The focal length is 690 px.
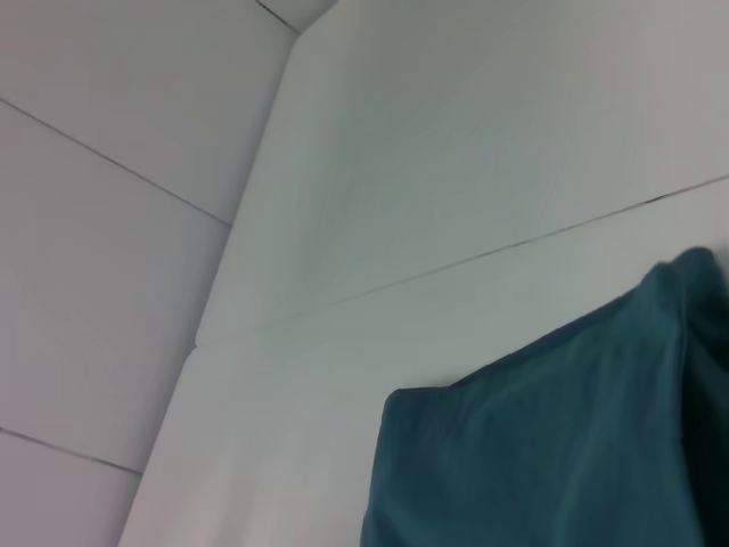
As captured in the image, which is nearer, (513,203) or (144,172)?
(513,203)

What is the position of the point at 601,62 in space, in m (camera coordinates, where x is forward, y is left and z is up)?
(0.537, -0.178, 0.165)

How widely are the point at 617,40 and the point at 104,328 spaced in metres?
0.721

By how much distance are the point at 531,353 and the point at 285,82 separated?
2.744 ft

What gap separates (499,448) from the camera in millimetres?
447

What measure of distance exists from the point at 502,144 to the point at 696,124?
0.182 meters

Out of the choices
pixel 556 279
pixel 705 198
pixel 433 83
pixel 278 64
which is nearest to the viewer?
pixel 705 198

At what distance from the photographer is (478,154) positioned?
0.615 m

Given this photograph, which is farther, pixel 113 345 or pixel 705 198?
pixel 113 345

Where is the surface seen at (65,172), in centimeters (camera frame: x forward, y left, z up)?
(94.1, 41.4, 14.0)

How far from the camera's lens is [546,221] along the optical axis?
506 millimetres

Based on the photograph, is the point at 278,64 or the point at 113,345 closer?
the point at 113,345

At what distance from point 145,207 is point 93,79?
193mm

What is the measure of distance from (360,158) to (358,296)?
0.208 meters

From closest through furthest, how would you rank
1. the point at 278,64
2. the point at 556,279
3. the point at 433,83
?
the point at 556,279
the point at 433,83
the point at 278,64

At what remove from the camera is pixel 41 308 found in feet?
2.920

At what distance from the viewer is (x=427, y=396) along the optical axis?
0.523 m

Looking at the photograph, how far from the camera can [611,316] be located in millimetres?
422

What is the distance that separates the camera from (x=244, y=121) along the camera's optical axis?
1.124 m

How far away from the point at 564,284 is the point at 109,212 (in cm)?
71.0

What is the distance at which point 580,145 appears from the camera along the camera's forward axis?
0.514m

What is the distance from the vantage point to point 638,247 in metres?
0.429

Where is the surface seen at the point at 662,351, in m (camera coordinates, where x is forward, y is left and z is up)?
(0.385, -0.161, -0.042)
